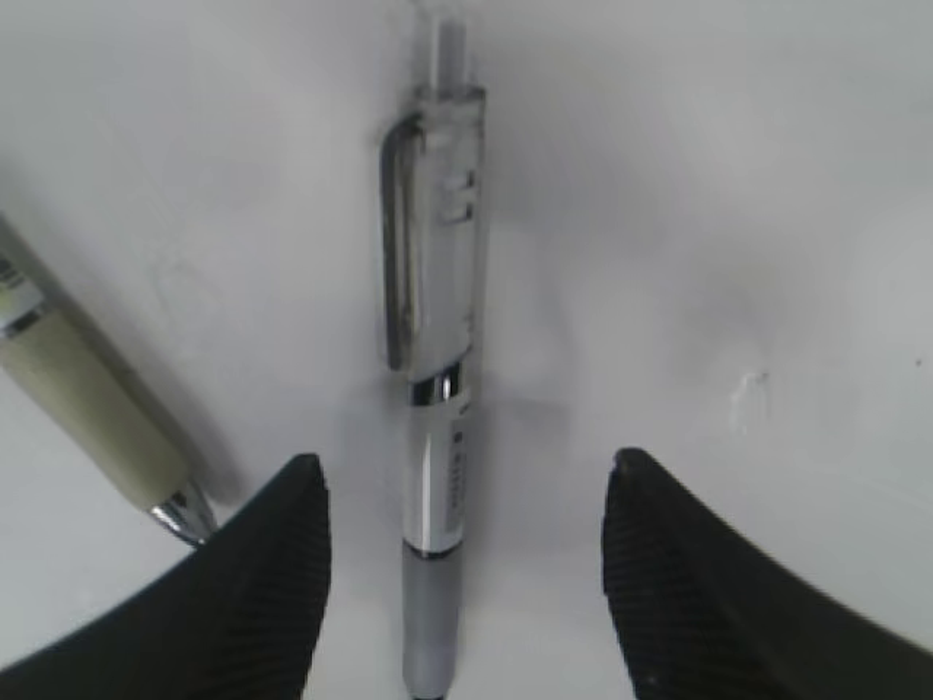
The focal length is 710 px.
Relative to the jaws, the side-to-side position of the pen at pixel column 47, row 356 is 0.066 m left.
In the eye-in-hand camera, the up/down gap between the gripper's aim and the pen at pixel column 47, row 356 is 0.020 m up.
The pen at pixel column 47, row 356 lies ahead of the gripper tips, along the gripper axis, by 0.005 m.
